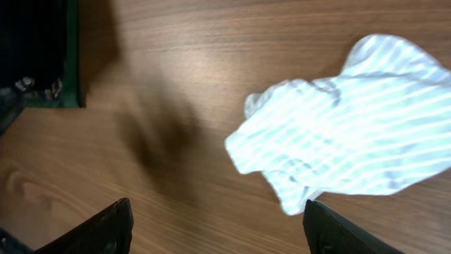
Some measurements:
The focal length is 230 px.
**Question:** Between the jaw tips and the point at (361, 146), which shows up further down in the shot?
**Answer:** the jaw tips

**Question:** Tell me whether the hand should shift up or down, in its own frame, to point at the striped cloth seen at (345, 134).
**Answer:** down

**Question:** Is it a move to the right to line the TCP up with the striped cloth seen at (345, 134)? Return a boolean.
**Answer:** true

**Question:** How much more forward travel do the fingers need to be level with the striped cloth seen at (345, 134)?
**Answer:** approx. 11.6 centimeters

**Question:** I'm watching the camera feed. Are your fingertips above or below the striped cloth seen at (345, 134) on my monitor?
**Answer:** below

